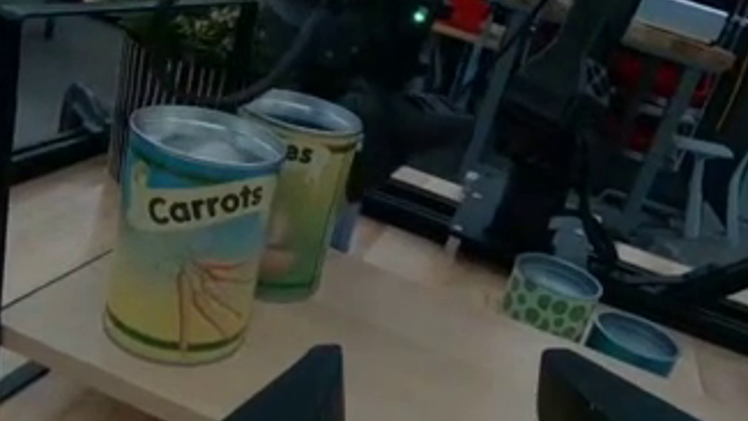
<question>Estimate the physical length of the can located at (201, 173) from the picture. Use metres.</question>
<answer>0.113</answer>
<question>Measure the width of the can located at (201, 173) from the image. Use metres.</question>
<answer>0.063</answer>
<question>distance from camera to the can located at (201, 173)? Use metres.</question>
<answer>0.299</answer>
